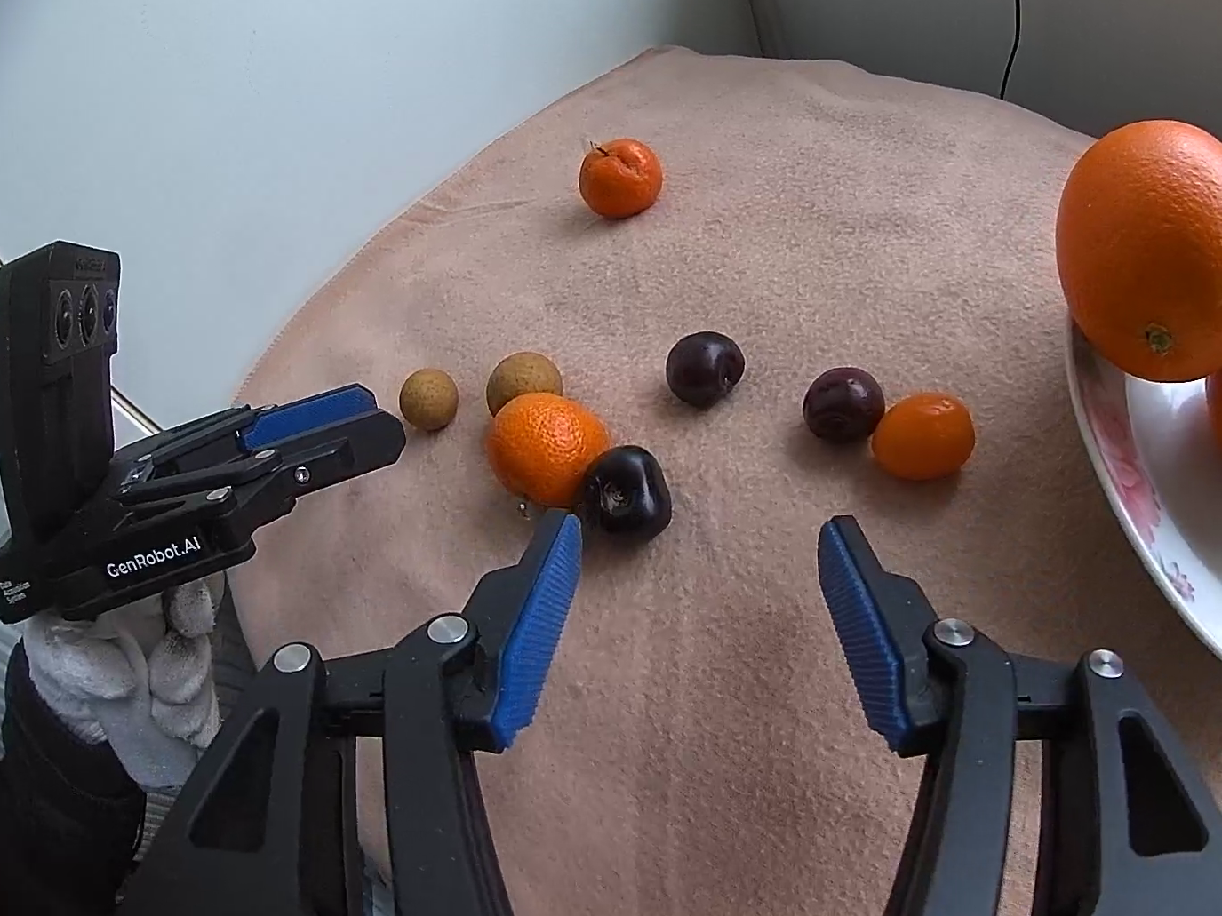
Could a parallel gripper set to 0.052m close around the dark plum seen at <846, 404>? Yep.
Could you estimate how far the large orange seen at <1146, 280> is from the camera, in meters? The camera is 0.086m from the large orange seen at <1146, 280>.
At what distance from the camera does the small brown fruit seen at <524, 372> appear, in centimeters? About 18.0cm.
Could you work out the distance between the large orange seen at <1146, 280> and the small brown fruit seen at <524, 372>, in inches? ~7.2in
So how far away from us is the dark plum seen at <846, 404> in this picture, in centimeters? I'd estimate 15.0cm.
